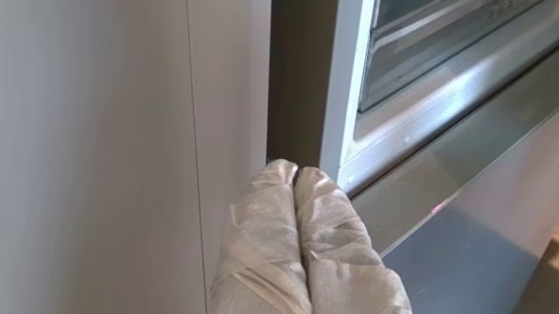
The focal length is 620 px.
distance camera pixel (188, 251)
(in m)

0.449 m

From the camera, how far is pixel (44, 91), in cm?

29.6 cm

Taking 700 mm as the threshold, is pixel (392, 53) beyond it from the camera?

no

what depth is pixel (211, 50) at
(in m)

0.370 m

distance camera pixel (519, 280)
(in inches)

41.5 in

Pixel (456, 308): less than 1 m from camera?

yes

